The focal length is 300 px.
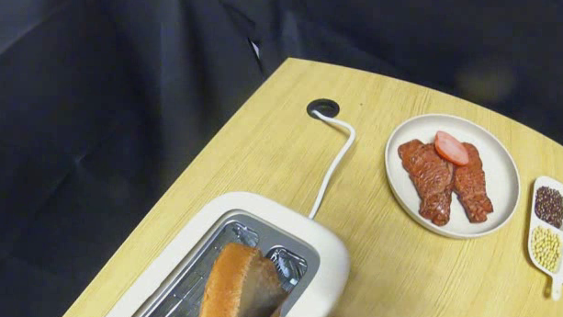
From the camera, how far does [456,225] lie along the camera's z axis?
0.324m

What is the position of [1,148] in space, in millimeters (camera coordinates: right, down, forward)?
(-582, -57, 437)

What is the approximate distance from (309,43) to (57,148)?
2.502ft

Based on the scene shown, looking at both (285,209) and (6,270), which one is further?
(6,270)

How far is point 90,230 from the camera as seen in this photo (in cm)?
67.5

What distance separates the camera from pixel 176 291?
17.8 centimetres

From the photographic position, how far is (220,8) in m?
0.780

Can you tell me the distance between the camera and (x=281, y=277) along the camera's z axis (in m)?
0.173

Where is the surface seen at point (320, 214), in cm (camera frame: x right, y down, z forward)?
(5.2, 8.1, 38.4)

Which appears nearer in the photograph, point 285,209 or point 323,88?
point 285,209

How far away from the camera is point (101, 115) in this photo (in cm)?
65.9

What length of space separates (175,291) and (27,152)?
1.957 ft

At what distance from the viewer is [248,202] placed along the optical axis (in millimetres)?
216

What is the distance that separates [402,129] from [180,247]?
0.360m

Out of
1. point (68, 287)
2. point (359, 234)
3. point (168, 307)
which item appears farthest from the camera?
point (68, 287)

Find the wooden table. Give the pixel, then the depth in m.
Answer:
(424, 300), 0.280 m

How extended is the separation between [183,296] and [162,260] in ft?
0.117

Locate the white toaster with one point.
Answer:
[324, 277]

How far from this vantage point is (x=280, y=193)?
1.374 ft
